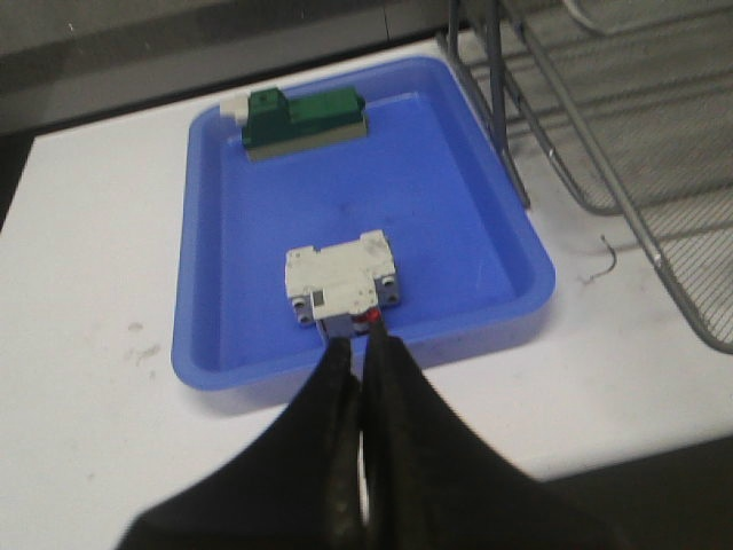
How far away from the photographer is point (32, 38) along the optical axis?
1.893ft

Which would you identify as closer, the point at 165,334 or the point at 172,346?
the point at 172,346

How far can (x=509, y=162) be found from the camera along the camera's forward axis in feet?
1.543

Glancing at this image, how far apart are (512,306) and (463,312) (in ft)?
0.148

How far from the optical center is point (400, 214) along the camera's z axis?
465mm

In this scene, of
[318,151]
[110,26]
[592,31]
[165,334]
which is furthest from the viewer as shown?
[110,26]

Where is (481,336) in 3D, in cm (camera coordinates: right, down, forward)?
(7.7, 5.8, 37.7)

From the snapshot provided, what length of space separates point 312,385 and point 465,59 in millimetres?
565

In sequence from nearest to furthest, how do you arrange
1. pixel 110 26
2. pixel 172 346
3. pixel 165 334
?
pixel 172 346, pixel 165 334, pixel 110 26

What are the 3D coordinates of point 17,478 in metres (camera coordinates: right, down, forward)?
(-0.224, 0.147, 0.362)

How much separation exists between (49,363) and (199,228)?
148 mm

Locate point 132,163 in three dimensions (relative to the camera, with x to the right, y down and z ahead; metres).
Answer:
(-0.243, -0.089, 0.585)

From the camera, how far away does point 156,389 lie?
392mm

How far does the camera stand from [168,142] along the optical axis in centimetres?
59.8

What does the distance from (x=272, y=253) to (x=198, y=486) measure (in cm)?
39.9

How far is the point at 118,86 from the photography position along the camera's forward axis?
0.630 metres

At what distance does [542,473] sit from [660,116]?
1.097ft

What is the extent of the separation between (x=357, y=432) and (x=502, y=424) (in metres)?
0.260

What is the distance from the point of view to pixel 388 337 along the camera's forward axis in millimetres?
116

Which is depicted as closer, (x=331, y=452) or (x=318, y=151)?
(x=331, y=452)

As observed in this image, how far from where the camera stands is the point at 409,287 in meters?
0.414

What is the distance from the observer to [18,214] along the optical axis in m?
0.557
